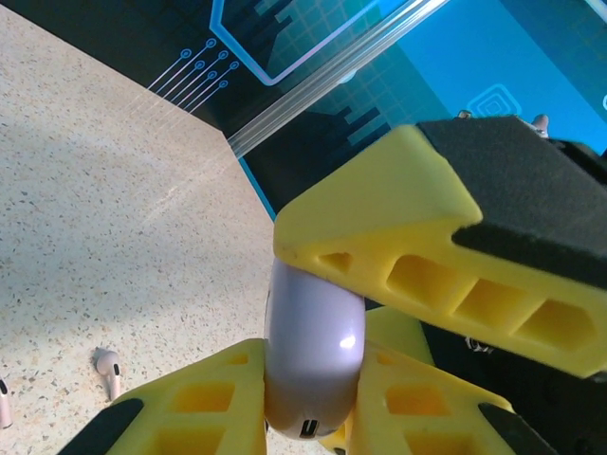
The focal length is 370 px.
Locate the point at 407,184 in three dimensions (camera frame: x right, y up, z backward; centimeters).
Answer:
(1.8, 0.7, -6.4)

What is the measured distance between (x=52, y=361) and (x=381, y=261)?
24.5cm

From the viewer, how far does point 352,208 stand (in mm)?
68

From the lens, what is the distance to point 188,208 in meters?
0.483

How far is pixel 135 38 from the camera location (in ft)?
1.648

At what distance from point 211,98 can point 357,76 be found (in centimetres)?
31.3

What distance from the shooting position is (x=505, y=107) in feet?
2.255

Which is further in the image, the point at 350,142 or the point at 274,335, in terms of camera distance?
the point at 350,142

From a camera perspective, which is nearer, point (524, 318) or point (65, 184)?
point (524, 318)

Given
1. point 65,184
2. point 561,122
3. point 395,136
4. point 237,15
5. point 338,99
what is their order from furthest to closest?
point 338,99
point 561,122
point 237,15
point 65,184
point 395,136

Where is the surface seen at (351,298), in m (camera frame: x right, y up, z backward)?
(0.009, -0.014, -0.073)

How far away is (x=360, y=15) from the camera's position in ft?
2.304

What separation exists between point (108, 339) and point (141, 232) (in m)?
0.130

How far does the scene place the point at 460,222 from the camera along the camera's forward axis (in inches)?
2.18

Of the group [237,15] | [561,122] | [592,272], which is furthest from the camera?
[561,122]

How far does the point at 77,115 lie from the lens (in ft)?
1.280

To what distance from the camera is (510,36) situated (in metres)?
0.691

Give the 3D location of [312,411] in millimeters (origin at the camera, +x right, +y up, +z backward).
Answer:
(2, -35, -70)

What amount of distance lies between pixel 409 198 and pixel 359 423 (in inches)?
1.50

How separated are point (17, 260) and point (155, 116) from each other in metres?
0.366

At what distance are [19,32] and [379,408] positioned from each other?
0.509 metres

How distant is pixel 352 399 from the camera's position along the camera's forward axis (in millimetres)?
72

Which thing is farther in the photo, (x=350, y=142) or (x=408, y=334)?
(x=350, y=142)
